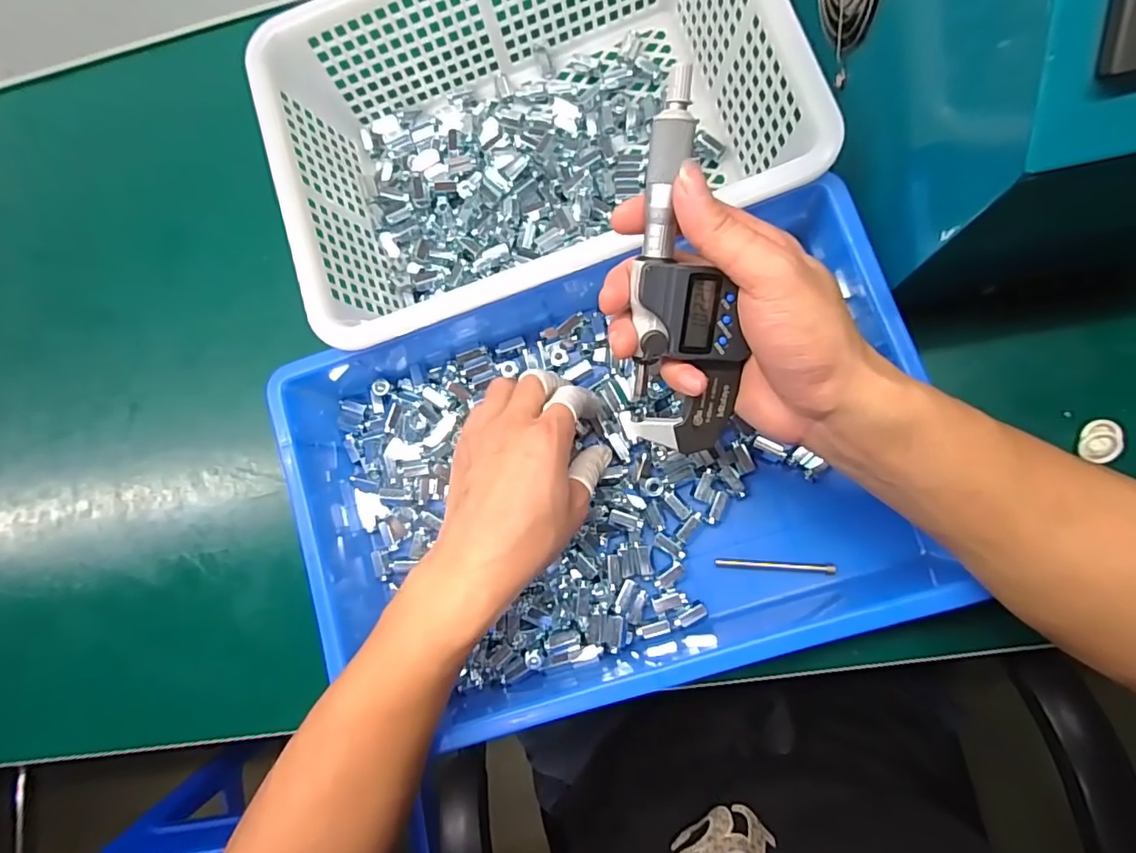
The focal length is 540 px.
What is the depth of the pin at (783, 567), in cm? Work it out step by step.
Opposite edges: (714, 563), (836, 570)
Actual size ~ 7.6 cm
Apparent size = sqrt((836 - 714)**2 + (570 - 563)**2) = 122 px
Distance = focal length * actual size / apparent size = 540 * 7.6 / 122 = 33.6 cm
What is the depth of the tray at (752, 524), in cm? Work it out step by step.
Opposite edges: (300, 553), (925, 377)
Actual size ~ 40.0 cm
Apparent size = sqrt((925 - 300)**2 + (553 - 377)**2) = 649 px
Distance = focal length * actual size / apparent size = 540 * 40.0 / 649 = 33.3 cm
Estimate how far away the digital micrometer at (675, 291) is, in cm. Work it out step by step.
Opposite edges: (690, 65), (678, 453)
Actual size ~ 17.3 cm
Apparent size = sqrt((690 - 678)**2 + (453 - 65)**2) = 388 px
Distance = focal length * actual size / apparent size = 540 * 17.3 / 388 = 24.1 cm
